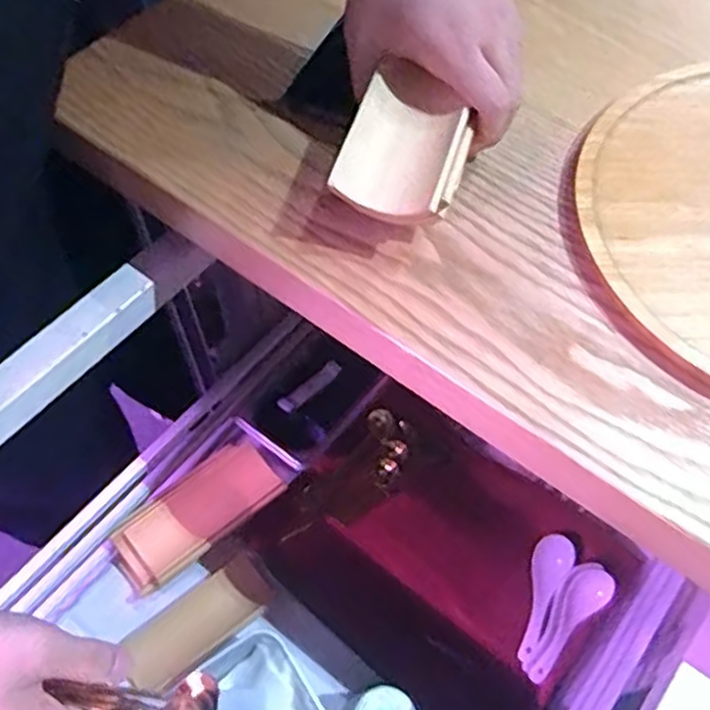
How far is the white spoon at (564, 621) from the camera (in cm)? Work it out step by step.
Edge pixels: (604, 569), (522, 669)
Actual size across the view ~ 13.4 cm
Apparent size = sqrt((604 - 522)**2 + (669 - 569)**2) = 129 px
Focal length ~ 700 px
Depth = focal length * actual size / apparent size = 700 * 13.4 / 129 = 72.7 cm
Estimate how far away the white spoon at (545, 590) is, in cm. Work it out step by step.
Edge pixels: (565, 536), (522, 669)
Actual size across the view ~ 14.7 cm
Apparent size = sqrt((565 - 522)**2 + (669 - 536)**2) = 140 px
Depth = focal length * actual size / apparent size = 700 * 14.7 / 140 = 73.5 cm
